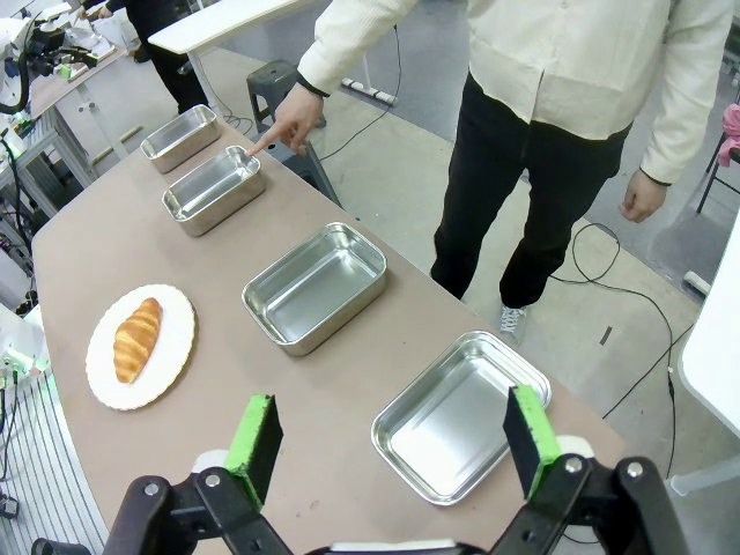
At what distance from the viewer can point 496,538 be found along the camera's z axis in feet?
1.271

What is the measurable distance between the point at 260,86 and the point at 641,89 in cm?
195.6

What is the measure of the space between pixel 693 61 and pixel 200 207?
0.880 m

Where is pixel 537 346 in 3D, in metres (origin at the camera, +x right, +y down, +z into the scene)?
(0.600, 0.219, 1.420)

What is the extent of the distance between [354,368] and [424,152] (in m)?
1.815

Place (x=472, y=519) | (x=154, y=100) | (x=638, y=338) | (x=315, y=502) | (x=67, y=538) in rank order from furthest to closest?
(x=154, y=100)
(x=638, y=338)
(x=67, y=538)
(x=315, y=502)
(x=472, y=519)

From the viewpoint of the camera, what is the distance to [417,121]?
224.2cm

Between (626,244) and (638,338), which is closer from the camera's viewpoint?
(638,338)

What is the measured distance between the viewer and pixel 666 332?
1.324 m

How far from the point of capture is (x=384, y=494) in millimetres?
437

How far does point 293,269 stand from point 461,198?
55.9 centimetres

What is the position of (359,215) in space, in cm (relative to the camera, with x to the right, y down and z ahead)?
(-5.6, -32.8, 194.2)

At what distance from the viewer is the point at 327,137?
2.319 meters

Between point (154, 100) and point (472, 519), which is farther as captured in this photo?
point (154, 100)

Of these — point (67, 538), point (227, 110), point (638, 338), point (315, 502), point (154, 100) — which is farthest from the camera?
point (154, 100)

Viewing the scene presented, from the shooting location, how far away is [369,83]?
96.17 inches

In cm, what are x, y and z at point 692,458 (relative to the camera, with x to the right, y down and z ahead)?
(111.2, 59.8, 105.1)

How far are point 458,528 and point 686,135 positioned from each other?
627 millimetres

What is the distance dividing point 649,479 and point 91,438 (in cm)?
70.2

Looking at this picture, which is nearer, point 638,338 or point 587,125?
point 587,125

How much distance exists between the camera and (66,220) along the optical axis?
2.803 feet

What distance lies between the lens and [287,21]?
3517mm

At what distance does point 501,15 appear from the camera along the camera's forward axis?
20.61 inches
